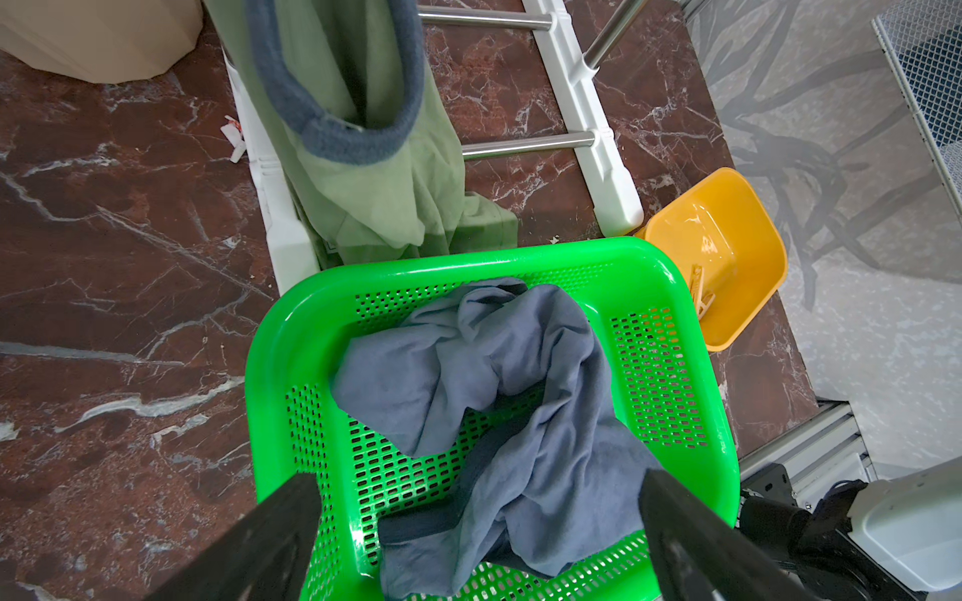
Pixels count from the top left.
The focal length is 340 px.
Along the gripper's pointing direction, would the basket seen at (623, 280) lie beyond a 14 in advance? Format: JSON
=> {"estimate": false}
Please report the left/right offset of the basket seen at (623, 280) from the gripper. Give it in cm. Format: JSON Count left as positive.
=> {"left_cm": -15}
